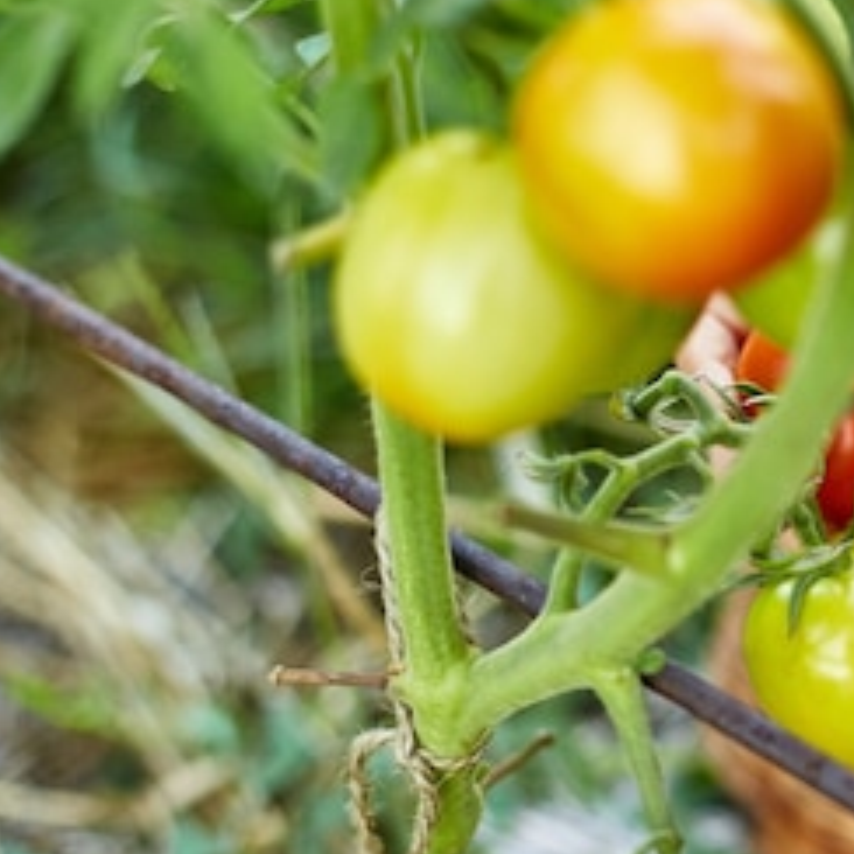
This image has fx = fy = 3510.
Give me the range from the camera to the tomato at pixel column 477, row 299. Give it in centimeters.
71.0 cm
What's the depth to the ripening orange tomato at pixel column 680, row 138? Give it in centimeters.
67.6 cm
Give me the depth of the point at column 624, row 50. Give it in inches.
27.1 in
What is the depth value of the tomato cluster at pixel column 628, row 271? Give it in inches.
27.4 in
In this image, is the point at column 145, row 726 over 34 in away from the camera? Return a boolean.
true
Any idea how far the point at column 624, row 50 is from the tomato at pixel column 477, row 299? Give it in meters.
0.061 m
